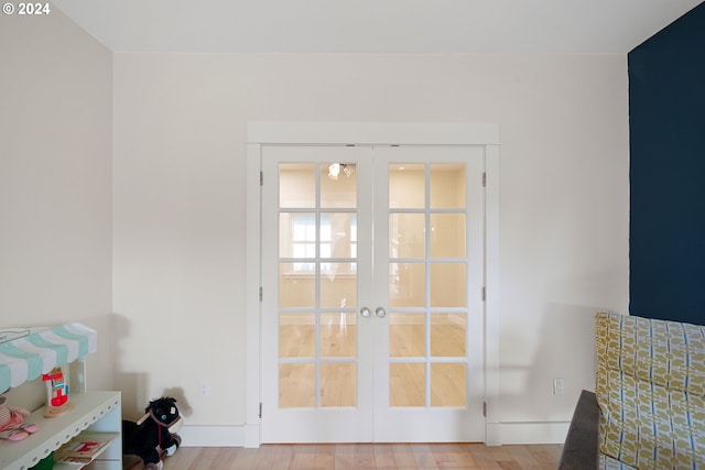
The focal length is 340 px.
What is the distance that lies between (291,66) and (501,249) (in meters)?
1.86

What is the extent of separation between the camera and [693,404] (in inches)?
55.4

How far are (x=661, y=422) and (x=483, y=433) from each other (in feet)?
3.46

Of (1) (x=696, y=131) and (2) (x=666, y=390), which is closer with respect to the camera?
(2) (x=666, y=390)

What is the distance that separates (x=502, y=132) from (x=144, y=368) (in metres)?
2.83

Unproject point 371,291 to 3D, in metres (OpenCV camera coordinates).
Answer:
(0.13, 0.38, 2.27)

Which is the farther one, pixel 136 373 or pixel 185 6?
pixel 136 373

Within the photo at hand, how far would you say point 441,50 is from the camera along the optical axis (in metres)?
2.21

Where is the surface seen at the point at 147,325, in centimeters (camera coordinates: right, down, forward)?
(-135, 59, 223)

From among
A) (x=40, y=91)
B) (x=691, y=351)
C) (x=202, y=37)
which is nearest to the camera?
(x=691, y=351)

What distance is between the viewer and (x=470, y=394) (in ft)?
7.39

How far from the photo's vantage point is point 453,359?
7.44ft

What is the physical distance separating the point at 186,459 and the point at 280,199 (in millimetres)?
1717

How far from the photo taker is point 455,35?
2.05 metres

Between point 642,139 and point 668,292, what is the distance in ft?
3.16

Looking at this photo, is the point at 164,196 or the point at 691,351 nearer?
the point at 691,351

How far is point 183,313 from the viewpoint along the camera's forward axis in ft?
7.34

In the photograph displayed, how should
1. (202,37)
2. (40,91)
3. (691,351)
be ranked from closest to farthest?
(691,351) → (40,91) → (202,37)

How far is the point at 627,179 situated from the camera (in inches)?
89.4

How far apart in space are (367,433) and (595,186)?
2.23m

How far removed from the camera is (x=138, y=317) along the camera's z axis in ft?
7.30

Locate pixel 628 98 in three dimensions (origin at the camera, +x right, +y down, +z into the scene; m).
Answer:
(1.85, -0.91, 2.27)

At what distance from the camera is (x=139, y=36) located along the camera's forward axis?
208cm
